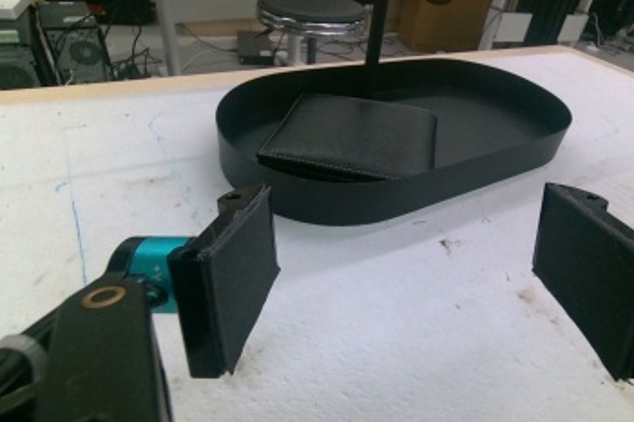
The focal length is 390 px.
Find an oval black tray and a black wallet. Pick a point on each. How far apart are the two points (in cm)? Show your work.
Oval black tray: at (502, 118), depth ≈ 37.7 cm
Black wallet: at (346, 138), depth ≈ 27.5 cm
Difference across the image ≈ 14.8 cm
Depth difference = 37.7 - 27.5 = 10.2 cm
Total distance = √(difference across the image² + depth difference²) = √(14.8² + 10.2²) = 18.0 cm
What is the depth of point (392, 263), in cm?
21.2
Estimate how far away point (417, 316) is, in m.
0.188
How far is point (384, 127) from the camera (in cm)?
29.1
